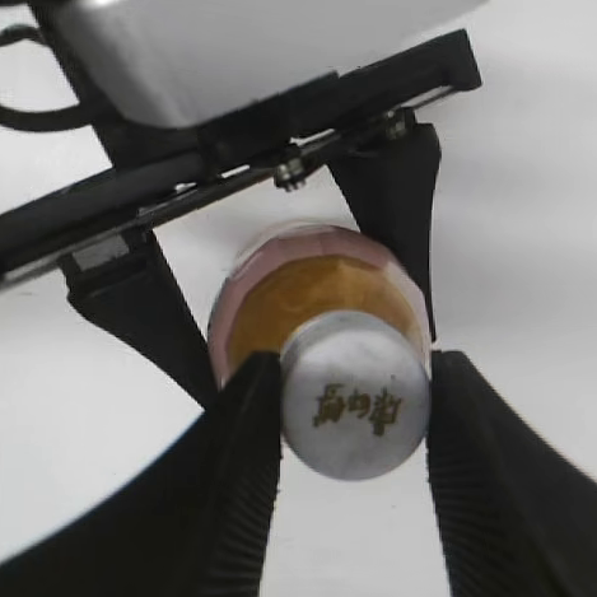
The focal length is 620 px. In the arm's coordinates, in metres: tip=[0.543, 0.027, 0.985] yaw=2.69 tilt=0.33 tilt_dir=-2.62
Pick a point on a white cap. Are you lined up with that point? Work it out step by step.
White cap: at (354, 406)
Spot straight below the gripper: (356, 399)
Gap right in the image: about -0.003 m
Gap up in the image: about 0.003 m
Image right, in the arm's axes = (cos(yaw), sin(yaw)) = (cos(2.69), sin(2.69)) = (-0.900, 0.436)
Image up, in the arm's axes = (-sin(yaw), cos(yaw)) = (-0.436, -0.900)
Move = gap right * image right + gap up * image up = -0.003 * (-0.900, 0.436) + 0.003 * (-0.436, -0.900) = (0.001, -0.004) m
Goal = tip + move = (0.543, 0.027) + (0.001, -0.004) = (0.544, 0.023) m
Distance to move = sqrt(0.001^2 + (-0.004)^2) = 0.004 m
Lined up (within 0.02 m)? 0.004 < 0.02, so yes
